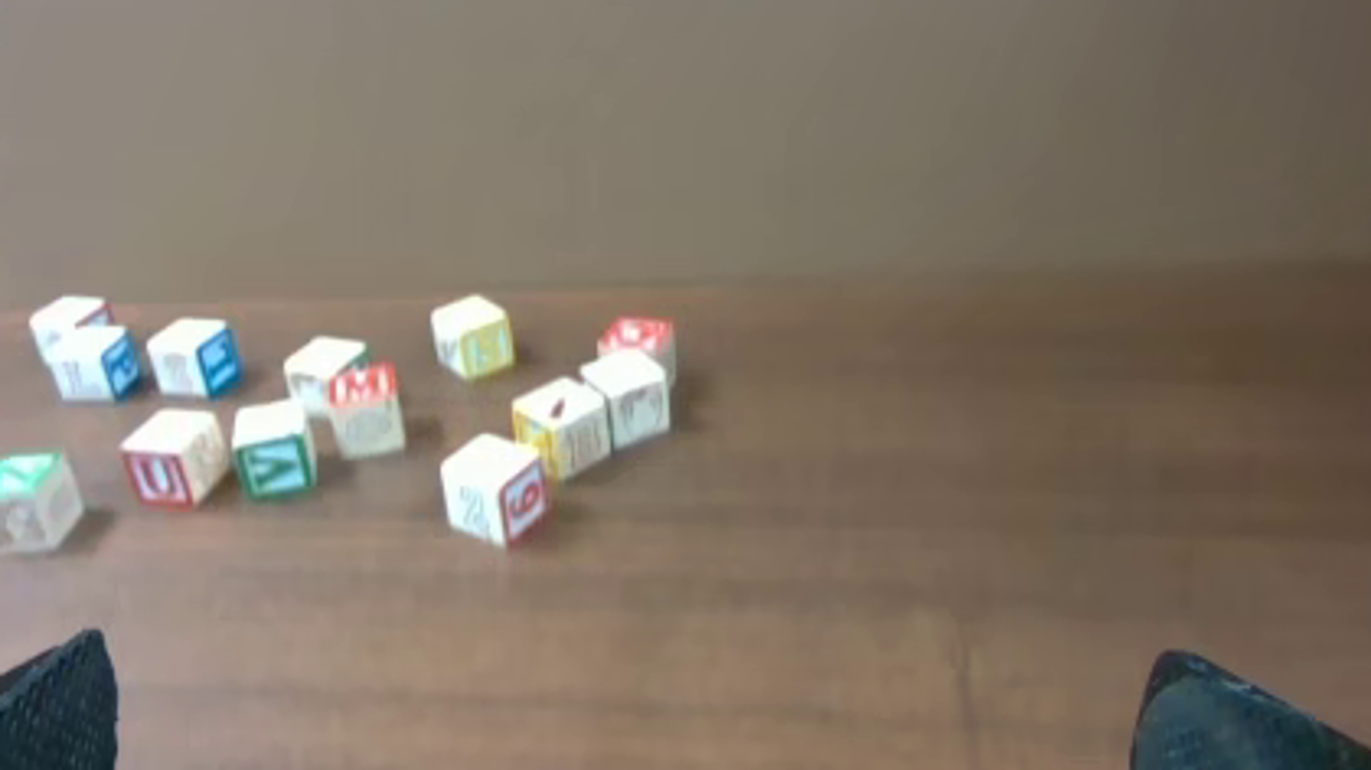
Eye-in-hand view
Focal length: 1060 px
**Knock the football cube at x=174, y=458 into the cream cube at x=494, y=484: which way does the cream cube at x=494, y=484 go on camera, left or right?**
right

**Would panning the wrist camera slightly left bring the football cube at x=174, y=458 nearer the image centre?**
yes

